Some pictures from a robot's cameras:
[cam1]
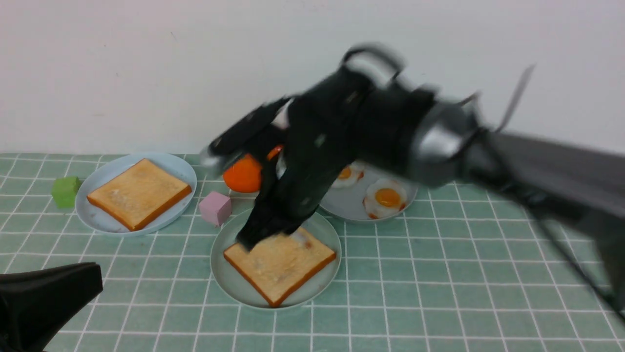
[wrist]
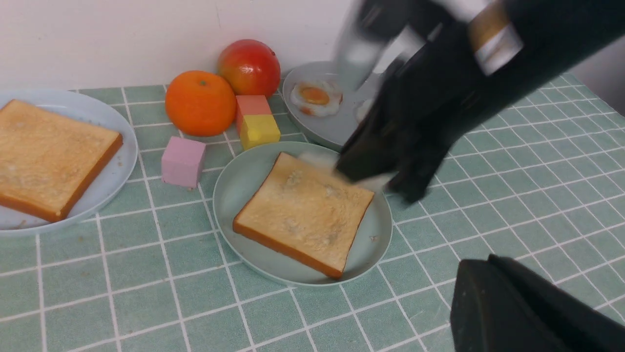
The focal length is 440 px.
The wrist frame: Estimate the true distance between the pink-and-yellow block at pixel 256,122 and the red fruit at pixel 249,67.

about 7 cm

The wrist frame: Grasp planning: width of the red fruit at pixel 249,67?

about 8 cm

